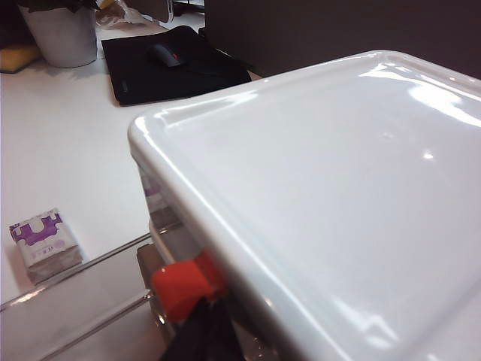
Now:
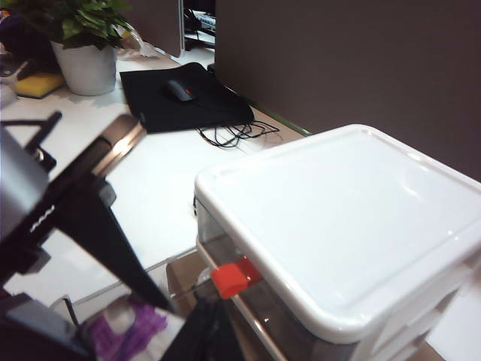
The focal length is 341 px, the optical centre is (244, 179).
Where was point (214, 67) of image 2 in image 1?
[206, 30]
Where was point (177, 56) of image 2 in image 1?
[165, 21]
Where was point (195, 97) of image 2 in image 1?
[183, 62]
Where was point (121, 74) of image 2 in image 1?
[102, 42]
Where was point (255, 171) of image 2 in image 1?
[229, 111]
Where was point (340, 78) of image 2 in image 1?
[348, 26]
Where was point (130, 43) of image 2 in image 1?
[114, 10]
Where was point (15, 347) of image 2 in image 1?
out of view
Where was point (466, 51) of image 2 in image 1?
out of view
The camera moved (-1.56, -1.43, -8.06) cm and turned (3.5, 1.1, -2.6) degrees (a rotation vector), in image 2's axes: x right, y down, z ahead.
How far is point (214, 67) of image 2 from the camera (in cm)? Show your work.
In image 1: (206, 30)
Lens distortion: small
Corrected for the turn = (206, 30) rotated by (-3.5, -1.1, 2.6) degrees = (207, 52)
Disparity in y = 52 - 67 = -15 px
Pixels from centre = 52 - 179 = -127 px
Depth = (focal length * move down - pixels from centre * move ahead) / disparity = (341 * (-1.43) - (-127) * (-8.06)) / (-15) = (-487.63 - 1023.62) / (-15) = -1511.25 / (-15) = 100.8 cm
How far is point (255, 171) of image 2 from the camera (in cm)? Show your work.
In image 1: (229, 111)
Lens distortion: small
Corrected for the turn = (229, 111) rotated by (-3.5, -1.1, 2.6) degrees = (225, 132)
Disparity in y = 132 - 171 = -39 px
Pixels from centre = 132 - 179 = -47 px
Depth = (focal length * move down - pixels from centre * move ahead) / disparity = (341 * (-1.43) - (-47) * (-8.06)) / (-39) = (-487.63 - 378.82) / (-39) = -866.45 / (-39) = 22.2 cm
